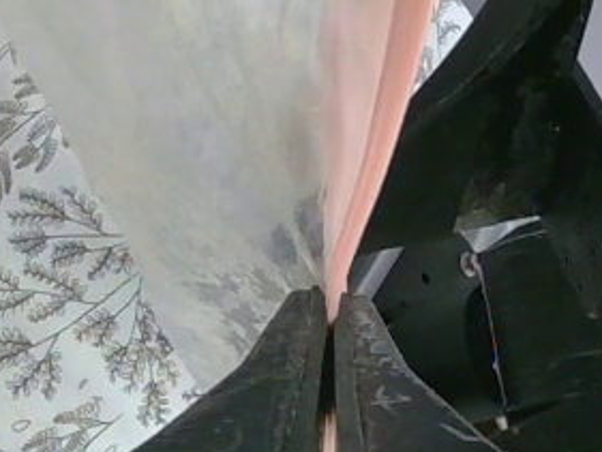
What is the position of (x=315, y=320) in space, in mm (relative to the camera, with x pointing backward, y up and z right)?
(-127, -13, 2)

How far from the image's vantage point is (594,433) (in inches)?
6.55

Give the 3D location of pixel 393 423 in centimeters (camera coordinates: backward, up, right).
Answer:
(-9.1, -1.9, 0.9)

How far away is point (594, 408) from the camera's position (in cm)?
16.8

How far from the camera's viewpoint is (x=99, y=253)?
375 mm

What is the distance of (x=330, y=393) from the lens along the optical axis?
109mm

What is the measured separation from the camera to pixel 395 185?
0.239 m

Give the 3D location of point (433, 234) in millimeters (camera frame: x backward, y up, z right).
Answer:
(-257, -2, 37)

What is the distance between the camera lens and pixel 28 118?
37.2 cm

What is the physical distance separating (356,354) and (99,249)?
27.7 cm

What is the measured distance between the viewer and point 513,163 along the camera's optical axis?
24.3 cm

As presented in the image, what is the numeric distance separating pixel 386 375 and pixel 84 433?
0.867 ft

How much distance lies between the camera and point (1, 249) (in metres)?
0.347

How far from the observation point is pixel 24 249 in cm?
35.3
